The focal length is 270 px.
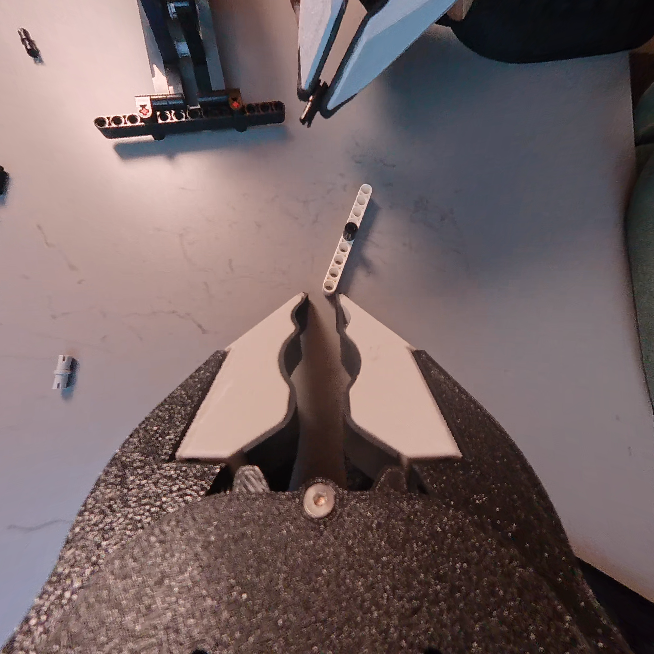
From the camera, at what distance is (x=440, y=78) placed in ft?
0.634

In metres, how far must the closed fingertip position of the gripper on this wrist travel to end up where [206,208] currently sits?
0.088

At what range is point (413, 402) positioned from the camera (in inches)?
3.05

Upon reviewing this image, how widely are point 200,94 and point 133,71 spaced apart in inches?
2.32

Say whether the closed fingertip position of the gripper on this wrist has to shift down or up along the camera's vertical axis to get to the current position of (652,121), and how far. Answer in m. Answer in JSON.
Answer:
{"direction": "up", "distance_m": 0.134}

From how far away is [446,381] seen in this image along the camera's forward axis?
0.084m

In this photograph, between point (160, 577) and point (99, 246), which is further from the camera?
point (99, 246)

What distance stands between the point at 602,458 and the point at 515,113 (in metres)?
0.230

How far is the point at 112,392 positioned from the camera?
0.446 ft

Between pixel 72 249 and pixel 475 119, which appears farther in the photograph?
pixel 475 119

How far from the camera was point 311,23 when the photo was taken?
0.097m

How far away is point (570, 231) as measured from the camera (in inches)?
7.11

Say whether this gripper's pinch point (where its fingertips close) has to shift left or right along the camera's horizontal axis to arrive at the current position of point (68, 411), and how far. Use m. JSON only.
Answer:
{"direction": "left", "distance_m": 0.124}

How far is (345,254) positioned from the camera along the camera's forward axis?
15.4 centimetres

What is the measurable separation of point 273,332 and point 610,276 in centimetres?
21.9

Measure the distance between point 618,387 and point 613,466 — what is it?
1.76 inches

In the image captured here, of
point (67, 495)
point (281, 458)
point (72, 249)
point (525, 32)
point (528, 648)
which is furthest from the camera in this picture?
point (525, 32)

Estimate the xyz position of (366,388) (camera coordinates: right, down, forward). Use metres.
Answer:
(0.012, 0.018, 0.082)

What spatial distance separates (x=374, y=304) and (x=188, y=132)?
0.153 m

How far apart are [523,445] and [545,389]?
0.116ft

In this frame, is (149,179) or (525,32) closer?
(149,179)

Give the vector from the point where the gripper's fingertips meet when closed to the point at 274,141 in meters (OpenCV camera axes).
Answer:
(-0.033, -0.101, 0.018)

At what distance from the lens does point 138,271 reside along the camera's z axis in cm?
14.8

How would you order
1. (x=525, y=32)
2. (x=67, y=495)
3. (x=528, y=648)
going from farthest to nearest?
(x=525, y=32), (x=67, y=495), (x=528, y=648)

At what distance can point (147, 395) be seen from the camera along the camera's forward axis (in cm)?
13.7

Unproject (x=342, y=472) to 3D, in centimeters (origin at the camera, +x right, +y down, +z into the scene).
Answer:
(0.8, 7.4, 14.0)

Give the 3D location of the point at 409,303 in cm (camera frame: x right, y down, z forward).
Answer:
(4.8, -1.4, 16.1)
